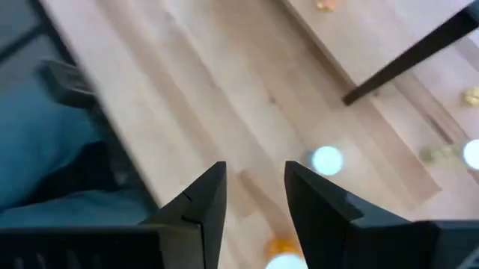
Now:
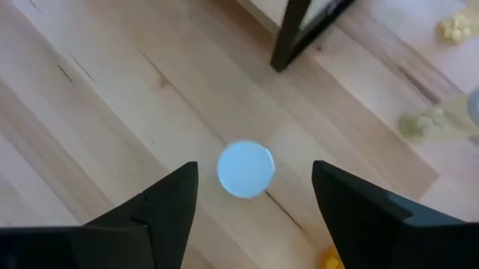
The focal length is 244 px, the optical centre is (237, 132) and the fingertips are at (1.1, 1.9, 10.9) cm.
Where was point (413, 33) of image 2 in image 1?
[443, 94]
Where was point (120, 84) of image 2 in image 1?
[243, 97]
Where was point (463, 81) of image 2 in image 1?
[472, 132]
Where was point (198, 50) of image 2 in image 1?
[297, 83]
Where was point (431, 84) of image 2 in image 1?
[449, 130]
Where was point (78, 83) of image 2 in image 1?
[218, 91]
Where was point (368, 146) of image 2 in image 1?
[396, 163]
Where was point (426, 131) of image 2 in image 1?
[437, 160]
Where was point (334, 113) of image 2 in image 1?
[378, 138]
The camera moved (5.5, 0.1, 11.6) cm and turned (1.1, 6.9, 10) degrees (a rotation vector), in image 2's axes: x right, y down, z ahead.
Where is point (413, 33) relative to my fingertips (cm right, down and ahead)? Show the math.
Same point in image 1: (443, 94)
Lens distortion: small
Corrected for the turn = (443, 94) rotated by (-1.1, -6.9, -10) degrees = (388, 72)
Disparity in y = 72 - 33 = 39 px
Pixels from centre = 72 - 132 = -60 px
Depth = (focal length * move down - pixels from centre * move ahead) / disparity = (244 * 0.1 - (-60) * 11.6) / 39 = (24.4 - (-696)) / 39 = 720.4 / 39 = 18.5 cm
Right of the camera ~ 13.5 cm
Down from the camera ~ -7.6 cm
Offset = (right, down, depth) - fingertips = (13.5, -7.6, 18.5) - (1.1, 1.9, 10.9) = (12.4, -9.5, 7.6) cm
If I closed now, would that point be between the fingertips? no
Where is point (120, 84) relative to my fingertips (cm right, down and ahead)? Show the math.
Same point in image 1: (243, 97)
Lens distortion: small
Corrected for the turn = (243, 97) rotated by (-1.1, -6.9, -10) degrees = (208, 104)
Disparity in x = 208 - 120 = 88 px
Pixels from centre = 208 - 237 = -29 px
Depth = (focal length * move right - pixels from centre * move ahead) / disparity = (244 * 5.5 - (-29) * 11.6) / 88 = (1342 - (-336.4)) / 88 = 1678.4 / 88 = 19.1 cm
Right of the camera = (x - centre x) * depth / focal length = (120 - 237) * 19.1 / 244 = -9.2 cm
Down from the camera = (y - centre y) * depth / focal length = (84 - 132) * 19.1 / 244 = -3.8 cm
Offset = (right, down, depth) - fingertips = (-9.2, -3.8, 19.1) - (1.1, 1.9, 10.9) = (-10.3, -5.7, 8.2) cm
If I closed now, would that point be between the fingertips? no
